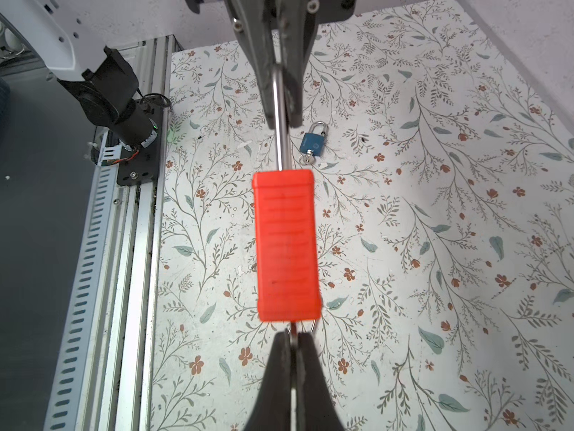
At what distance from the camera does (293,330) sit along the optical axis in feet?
0.293

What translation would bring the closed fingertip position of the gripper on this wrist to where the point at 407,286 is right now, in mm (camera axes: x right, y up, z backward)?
(162, -41, -229)

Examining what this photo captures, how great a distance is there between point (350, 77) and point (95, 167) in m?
0.527

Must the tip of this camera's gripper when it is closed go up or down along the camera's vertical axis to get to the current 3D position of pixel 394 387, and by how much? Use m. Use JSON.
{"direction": "down", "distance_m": 0.141}

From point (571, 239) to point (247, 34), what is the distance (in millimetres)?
484

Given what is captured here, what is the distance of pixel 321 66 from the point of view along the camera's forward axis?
514mm

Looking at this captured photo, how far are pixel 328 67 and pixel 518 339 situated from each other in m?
0.529

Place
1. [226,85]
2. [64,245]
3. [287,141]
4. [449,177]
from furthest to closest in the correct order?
[226,85], [64,245], [449,177], [287,141]

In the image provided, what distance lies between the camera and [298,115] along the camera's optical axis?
0.322 ft

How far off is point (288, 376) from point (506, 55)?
70.2 centimetres

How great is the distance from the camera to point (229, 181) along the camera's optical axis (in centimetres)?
42.2

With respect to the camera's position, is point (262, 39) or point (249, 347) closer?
point (262, 39)

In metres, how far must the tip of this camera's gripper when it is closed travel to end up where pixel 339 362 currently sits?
0.246

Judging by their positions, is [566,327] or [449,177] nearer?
[566,327]

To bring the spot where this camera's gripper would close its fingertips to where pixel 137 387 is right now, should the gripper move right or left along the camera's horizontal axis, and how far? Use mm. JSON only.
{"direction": "left", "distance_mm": 190}

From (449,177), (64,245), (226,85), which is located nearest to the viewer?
(449,177)

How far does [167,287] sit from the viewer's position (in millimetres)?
361

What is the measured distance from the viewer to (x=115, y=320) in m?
0.351

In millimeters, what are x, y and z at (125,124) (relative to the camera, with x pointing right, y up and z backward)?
(-271, 144, -411)

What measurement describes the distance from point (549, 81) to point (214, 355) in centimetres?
73.9

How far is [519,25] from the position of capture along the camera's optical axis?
1.557 feet

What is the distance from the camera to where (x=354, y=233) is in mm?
361

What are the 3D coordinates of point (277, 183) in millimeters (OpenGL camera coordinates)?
(-3, 10, -77)

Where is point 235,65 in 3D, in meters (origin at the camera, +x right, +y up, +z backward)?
(-0.115, 0.320, -0.544)

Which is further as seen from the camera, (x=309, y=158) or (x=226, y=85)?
(x=226, y=85)

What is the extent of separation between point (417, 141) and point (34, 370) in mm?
650

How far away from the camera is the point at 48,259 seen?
39.9 centimetres
